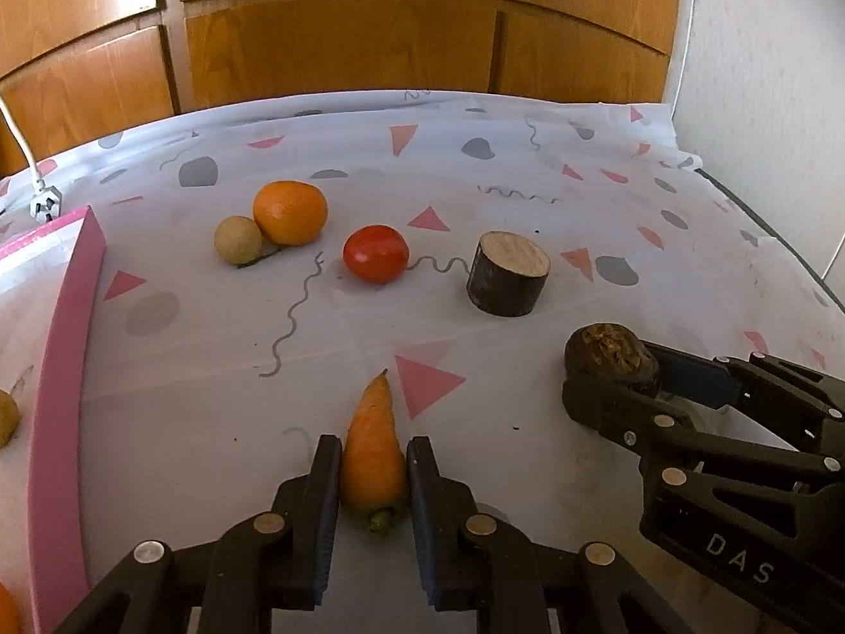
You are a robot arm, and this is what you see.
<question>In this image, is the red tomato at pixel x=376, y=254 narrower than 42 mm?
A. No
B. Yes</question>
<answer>B</answer>
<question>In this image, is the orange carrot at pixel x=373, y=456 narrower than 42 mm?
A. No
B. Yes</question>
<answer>B</answer>
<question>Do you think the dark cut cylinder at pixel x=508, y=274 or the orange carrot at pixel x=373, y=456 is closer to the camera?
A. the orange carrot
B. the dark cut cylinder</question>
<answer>A</answer>
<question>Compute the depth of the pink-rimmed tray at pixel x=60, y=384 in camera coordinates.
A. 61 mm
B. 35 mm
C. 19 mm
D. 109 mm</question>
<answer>D</answer>
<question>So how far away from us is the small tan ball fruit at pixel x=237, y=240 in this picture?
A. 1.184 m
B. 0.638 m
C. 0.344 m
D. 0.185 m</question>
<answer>D</answer>
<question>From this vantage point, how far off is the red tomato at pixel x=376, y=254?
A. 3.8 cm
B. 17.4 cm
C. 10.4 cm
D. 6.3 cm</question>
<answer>B</answer>
